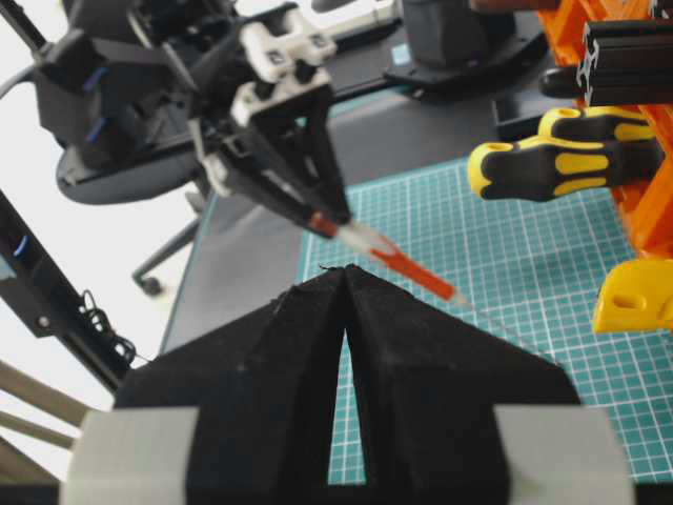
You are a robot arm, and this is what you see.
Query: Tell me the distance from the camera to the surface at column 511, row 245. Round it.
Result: roughly 54 cm
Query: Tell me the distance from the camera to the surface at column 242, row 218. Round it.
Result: roughly 70 cm
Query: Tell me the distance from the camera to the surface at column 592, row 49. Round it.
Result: roughly 21 cm
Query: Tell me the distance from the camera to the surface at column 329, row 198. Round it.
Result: roughly 37 cm
